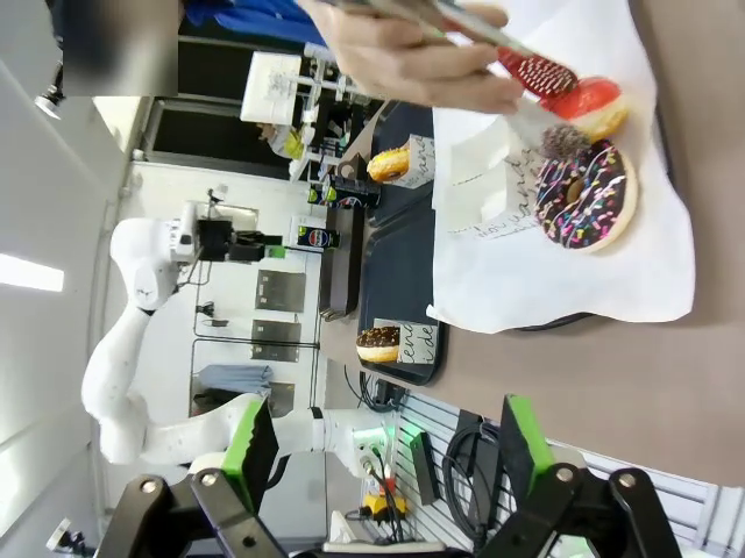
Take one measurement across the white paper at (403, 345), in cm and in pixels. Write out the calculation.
True span ≈ 5.3 cm
Opposite edges: (402, 361), (406, 322)
Apparent span = √((406 - 402)² + (361 - 322)²) = 39 px
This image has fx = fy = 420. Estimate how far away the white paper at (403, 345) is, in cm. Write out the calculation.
Distance from the camera = focal length · true span / apparent span = 420 · 5.3 / 39 = 57.1 cm
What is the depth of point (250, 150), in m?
4.128
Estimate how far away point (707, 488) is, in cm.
28.5
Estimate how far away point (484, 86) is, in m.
0.218
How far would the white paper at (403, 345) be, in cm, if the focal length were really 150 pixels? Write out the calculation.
Distance from the camera = focal length · true span / apparent span = 150 · 5.3 / 39 = 20.4 cm
